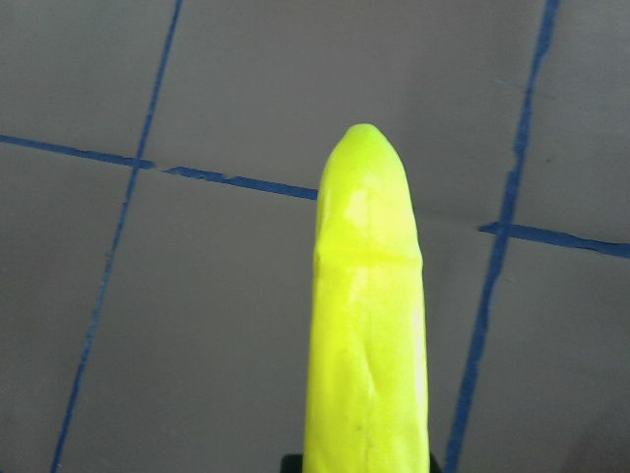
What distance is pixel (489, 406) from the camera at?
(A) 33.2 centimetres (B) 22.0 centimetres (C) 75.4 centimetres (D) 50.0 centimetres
A
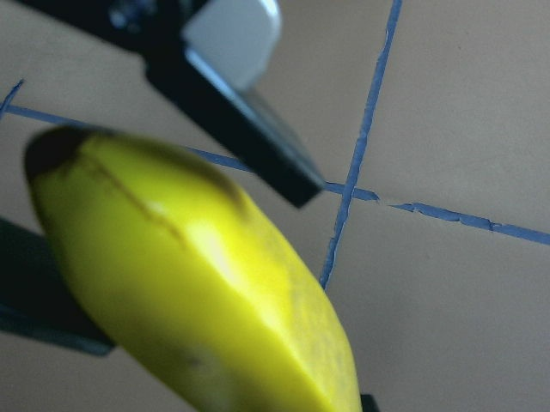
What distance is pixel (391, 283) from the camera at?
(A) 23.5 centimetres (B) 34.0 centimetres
B
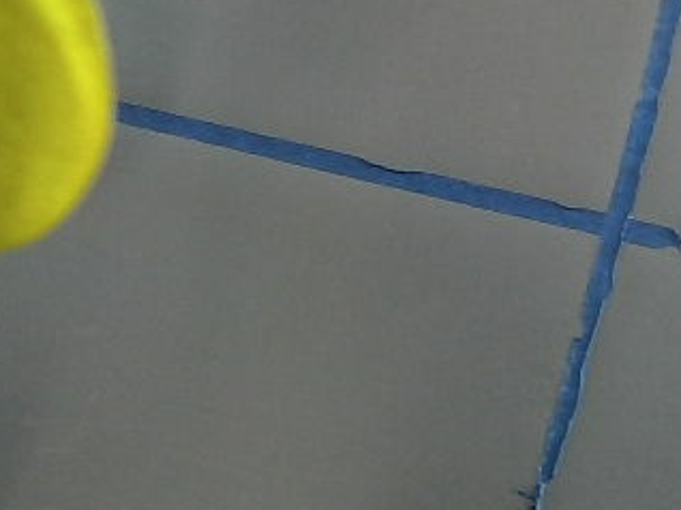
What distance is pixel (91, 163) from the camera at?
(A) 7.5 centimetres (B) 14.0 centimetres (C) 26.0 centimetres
B
